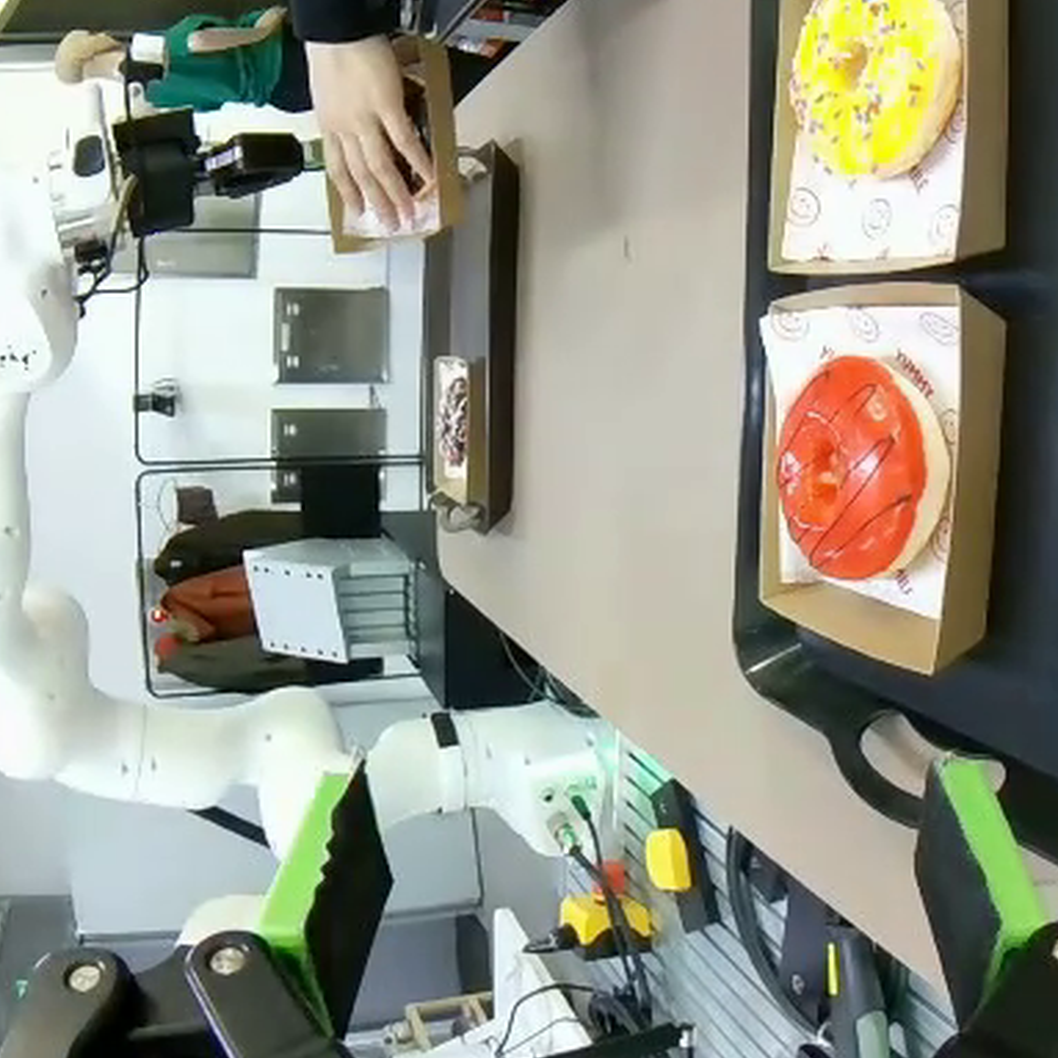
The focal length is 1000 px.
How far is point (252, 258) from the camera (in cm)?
417.1
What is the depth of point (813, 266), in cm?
42.9
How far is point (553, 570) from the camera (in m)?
0.863
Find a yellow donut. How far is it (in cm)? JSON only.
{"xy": [879, 48], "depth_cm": 37.2}
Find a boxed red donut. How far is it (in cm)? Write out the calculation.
Position in the image: (885, 377)
Opposite edges: (878, 658), (883, 282)
Size in the image = sqrt((883 - 878)^2 + (658 - 282)^2) = 376 px
Physical size: about 15.2 cm
Depth = focal length * physical size / size in the image = 1000 * 15.2 / 376 = 40.4 cm
